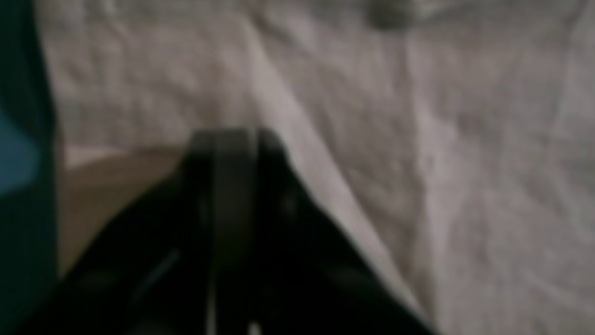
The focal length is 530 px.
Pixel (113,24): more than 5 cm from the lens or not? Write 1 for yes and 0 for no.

1

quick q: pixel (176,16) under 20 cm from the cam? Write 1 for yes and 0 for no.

1

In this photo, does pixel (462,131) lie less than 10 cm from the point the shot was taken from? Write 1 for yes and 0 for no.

0

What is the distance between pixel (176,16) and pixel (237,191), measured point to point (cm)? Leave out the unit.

4.0

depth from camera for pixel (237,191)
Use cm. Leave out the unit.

9.7

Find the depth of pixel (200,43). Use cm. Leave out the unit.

11.0

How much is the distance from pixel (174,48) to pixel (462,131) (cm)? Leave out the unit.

6.8

